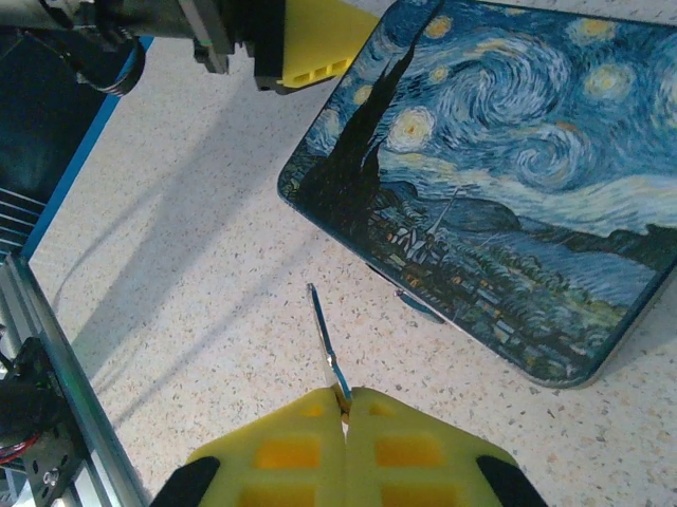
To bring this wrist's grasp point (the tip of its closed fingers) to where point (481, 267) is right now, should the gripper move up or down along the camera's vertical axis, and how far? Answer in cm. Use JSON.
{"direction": "up", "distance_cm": 3.1}

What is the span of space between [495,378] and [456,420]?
30 mm

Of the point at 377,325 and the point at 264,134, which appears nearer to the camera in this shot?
the point at 377,325

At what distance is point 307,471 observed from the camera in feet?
0.198

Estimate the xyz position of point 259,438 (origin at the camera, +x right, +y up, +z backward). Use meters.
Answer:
(-0.014, -0.031, -0.070)

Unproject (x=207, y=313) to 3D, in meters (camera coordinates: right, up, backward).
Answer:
(-0.109, -0.046, -0.341)

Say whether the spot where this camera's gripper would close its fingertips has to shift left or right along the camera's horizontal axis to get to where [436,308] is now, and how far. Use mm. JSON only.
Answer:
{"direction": "right", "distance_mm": 35}

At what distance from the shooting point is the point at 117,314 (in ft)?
1.361

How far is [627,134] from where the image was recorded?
0.139 metres

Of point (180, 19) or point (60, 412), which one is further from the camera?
point (60, 412)

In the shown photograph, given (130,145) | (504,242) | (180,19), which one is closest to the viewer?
(504,242)

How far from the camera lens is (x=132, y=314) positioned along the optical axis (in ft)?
1.315

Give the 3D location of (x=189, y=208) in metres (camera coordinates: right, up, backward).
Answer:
(-0.145, 0.048, -0.400)

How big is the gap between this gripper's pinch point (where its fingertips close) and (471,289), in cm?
7.9

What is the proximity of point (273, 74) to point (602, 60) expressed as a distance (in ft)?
0.519

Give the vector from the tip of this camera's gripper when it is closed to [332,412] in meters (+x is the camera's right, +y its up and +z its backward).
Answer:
(-0.003, 0.005, 0.014)

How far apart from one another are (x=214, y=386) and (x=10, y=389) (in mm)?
240

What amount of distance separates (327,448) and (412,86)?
17.5 cm

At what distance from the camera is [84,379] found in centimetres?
41.5

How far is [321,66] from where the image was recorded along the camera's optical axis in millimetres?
234

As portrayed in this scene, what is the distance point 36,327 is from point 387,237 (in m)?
0.522

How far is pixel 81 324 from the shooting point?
448 millimetres

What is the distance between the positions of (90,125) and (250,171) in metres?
0.431

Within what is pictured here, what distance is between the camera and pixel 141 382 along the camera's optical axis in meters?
0.362

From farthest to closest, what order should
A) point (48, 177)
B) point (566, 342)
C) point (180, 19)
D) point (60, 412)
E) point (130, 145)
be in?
1. point (48, 177)
2. point (130, 145)
3. point (60, 412)
4. point (180, 19)
5. point (566, 342)

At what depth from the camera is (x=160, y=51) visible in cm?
55.0
